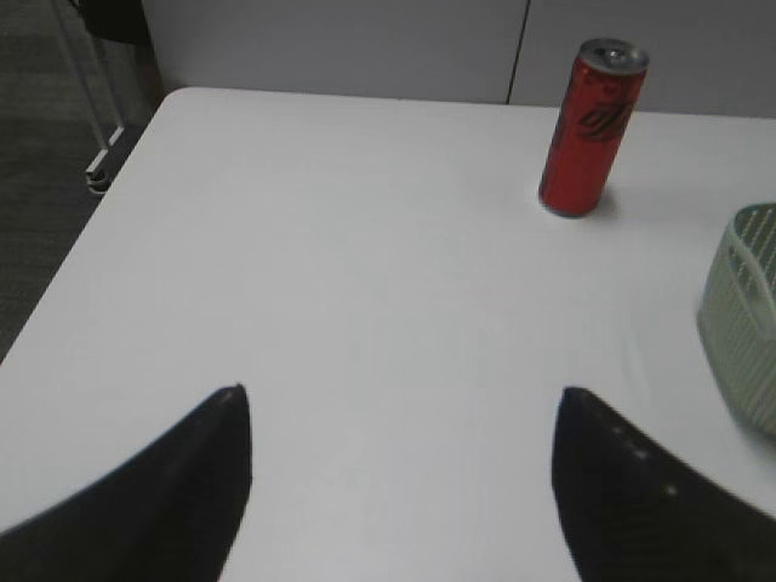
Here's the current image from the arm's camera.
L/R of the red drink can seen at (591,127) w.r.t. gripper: right
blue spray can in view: N
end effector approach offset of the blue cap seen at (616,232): no blue cap in view
